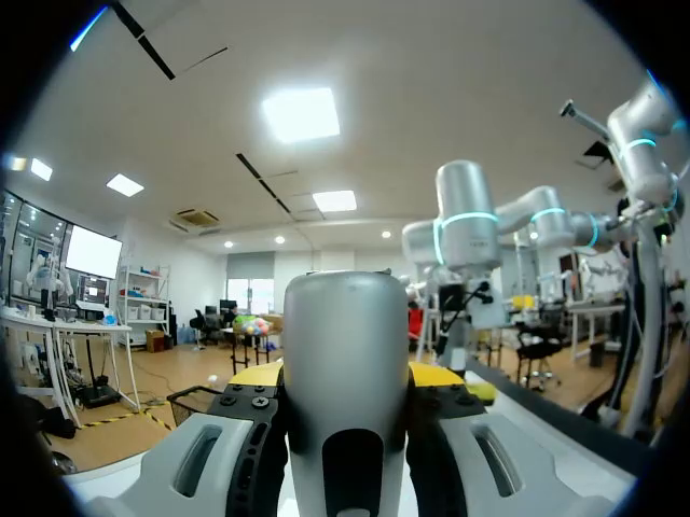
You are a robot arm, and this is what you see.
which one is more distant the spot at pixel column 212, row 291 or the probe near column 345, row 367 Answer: The spot at pixel column 212, row 291.
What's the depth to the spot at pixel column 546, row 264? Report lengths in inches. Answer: Roughly 145.9 in.
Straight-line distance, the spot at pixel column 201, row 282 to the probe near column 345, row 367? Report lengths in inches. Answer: Roughly 232.6 in.
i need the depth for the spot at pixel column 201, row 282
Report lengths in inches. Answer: Roughly 185.5 in.
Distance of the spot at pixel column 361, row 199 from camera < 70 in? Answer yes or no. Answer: No.
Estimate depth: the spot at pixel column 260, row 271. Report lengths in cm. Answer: Roughly 531.3 cm.
